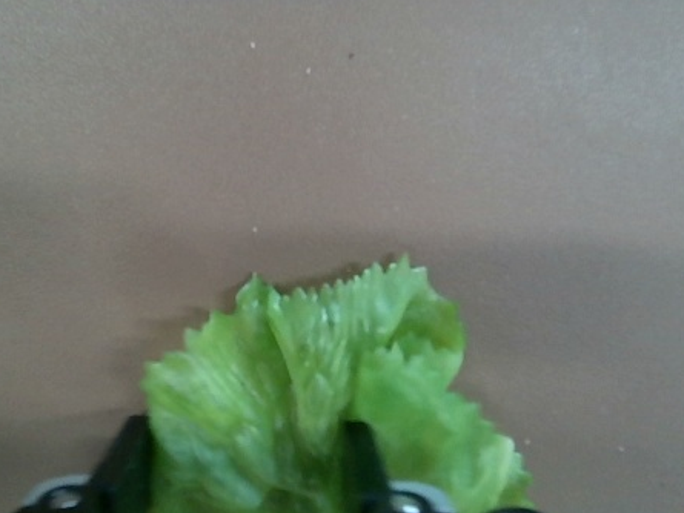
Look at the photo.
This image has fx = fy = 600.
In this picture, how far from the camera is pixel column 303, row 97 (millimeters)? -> Roughly 148 mm.
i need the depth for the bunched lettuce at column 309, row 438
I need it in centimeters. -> Roughly 14.9 cm.
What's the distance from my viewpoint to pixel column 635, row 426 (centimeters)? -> Roughly 18.0 cm.
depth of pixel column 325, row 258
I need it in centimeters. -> Roughly 15.7 cm.
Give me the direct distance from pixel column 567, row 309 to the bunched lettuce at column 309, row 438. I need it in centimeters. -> Roughly 8.0 cm.
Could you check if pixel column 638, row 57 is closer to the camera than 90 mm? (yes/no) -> No.
